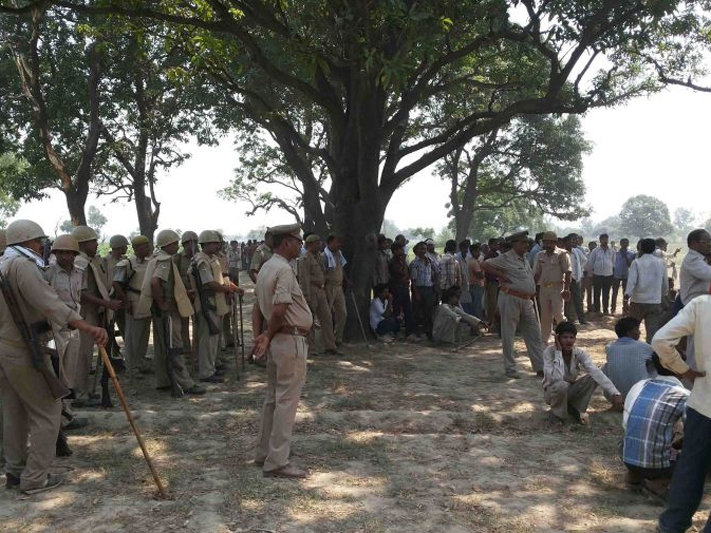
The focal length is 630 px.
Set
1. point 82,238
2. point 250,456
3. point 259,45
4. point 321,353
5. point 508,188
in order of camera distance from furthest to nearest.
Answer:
1. point 508,188
2. point 259,45
3. point 321,353
4. point 82,238
5. point 250,456

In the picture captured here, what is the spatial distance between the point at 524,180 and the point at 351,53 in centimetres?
2738

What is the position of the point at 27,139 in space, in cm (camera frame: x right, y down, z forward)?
(-894, -346, 1720)

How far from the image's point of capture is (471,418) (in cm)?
637

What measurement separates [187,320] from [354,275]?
370 centimetres

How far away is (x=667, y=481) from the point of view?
4430mm

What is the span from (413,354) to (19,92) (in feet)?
41.5

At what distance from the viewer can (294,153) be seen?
16328 millimetres

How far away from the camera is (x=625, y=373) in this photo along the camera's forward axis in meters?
5.85

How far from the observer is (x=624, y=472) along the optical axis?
16.4 ft

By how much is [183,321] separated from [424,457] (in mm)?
3834

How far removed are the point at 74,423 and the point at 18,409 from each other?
1.40 meters

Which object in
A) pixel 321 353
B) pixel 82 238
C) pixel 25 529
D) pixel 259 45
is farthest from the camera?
pixel 259 45

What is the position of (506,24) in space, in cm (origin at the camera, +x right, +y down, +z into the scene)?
(228, -367, 954)

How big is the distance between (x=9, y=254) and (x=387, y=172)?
767 centimetres

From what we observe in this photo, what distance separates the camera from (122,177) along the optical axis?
79.1ft

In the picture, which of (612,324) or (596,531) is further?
(612,324)

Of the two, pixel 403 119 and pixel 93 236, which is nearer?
pixel 93 236

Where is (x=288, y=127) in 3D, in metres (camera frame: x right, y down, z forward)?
(-1.29, -2.69, 12.23)

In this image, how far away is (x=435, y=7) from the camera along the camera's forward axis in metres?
7.91

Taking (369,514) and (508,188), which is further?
(508,188)

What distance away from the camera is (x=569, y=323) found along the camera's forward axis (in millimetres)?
6188

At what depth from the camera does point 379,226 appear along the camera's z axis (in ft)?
36.8
